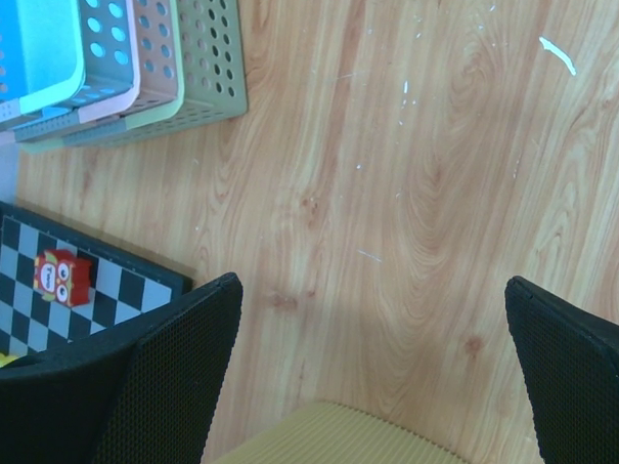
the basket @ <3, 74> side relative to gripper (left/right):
Left
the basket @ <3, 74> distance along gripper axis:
26cm
